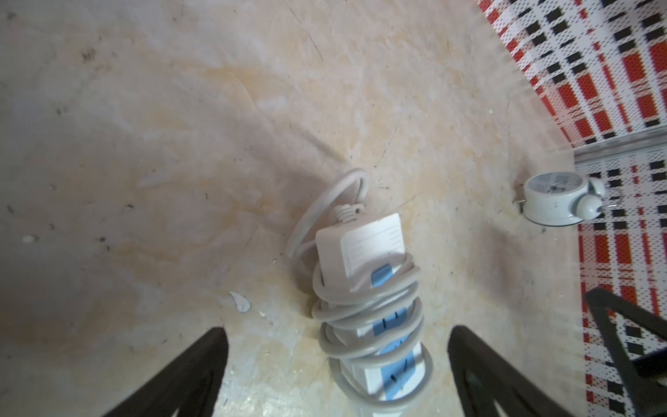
In a straight line, how far is the white alarm clock from the fingertips (inches)? Reply in plain English.
Measured at the fingertips, my distance to the white alarm clock is 16.4 inches.
